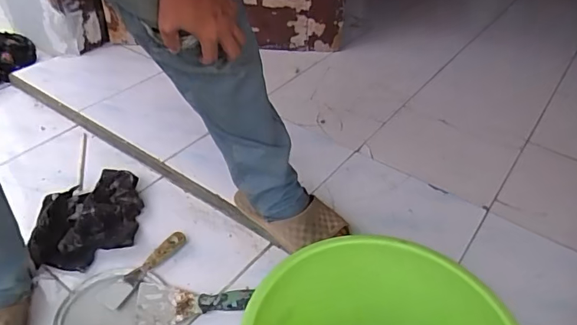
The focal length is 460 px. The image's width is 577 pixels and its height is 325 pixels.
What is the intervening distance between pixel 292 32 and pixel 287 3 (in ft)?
0.29

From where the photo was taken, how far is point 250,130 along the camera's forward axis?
724mm

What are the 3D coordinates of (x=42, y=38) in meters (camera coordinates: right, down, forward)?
(-0.824, -0.416, 1.530)

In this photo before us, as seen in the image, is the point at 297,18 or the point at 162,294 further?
the point at 297,18

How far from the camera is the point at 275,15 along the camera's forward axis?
139.0 centimetres

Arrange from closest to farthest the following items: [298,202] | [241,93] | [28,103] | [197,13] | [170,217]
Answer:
1. [197,13]
2. [241,93]
3. [298,202]
4. [170,217]
5. [28,103]

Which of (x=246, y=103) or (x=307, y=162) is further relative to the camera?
(x=307, y=162)

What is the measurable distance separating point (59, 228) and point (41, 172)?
0.700 ft

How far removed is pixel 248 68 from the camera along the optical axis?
0.70m

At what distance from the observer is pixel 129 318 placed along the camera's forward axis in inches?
28.38

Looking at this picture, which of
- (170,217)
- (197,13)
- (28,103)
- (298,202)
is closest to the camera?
(197,13)

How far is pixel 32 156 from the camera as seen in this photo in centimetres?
100.6

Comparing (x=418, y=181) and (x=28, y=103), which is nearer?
(x=418, y=181)

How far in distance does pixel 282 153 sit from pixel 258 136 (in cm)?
5.3

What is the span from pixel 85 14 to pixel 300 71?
0.65 m

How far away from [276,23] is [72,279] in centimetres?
94.5

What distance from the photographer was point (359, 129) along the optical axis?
1.11 meters

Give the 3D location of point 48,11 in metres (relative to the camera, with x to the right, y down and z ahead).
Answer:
(-0.697, -0.437, 1.323)

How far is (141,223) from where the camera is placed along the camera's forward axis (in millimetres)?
889

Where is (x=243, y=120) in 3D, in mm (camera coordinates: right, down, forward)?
(-70, -66, 720)

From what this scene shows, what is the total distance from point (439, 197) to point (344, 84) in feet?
1.58

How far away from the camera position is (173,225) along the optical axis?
0.88 meters

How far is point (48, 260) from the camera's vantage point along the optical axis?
2.588ft
